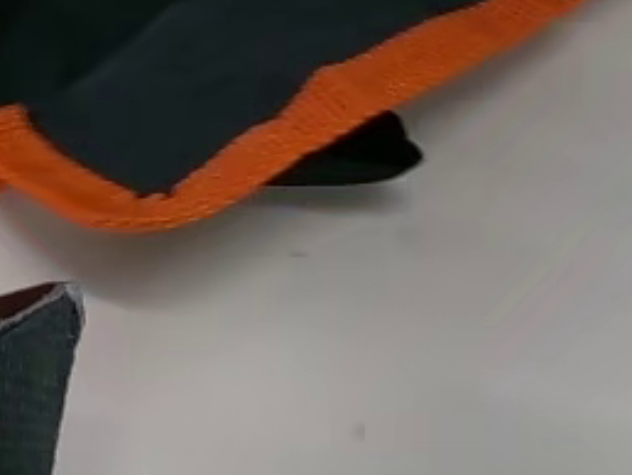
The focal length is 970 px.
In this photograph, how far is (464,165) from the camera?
160 mm

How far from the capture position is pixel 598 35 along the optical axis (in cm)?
17.3

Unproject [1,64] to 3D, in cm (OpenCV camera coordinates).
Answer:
(-5.1, -2.8, 15.8)

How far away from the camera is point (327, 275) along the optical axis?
0.489ft

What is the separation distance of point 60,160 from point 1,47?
0.110 ft

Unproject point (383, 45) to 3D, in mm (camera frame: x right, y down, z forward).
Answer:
(11, -30, 151)

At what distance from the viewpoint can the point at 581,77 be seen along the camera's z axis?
0.553ft

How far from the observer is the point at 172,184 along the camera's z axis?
0.448ft

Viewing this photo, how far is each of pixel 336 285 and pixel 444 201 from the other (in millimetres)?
23

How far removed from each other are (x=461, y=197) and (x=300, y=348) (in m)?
0.037

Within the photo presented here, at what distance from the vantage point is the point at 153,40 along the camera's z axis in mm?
149

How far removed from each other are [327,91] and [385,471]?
0.056 meters

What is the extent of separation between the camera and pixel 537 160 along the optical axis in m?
0.160

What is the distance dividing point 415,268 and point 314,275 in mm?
15

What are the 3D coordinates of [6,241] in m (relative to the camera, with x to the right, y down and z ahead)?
(-0.048, 0.001, 0.150)

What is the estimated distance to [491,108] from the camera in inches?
6.53

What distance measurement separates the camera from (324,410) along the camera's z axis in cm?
13.5
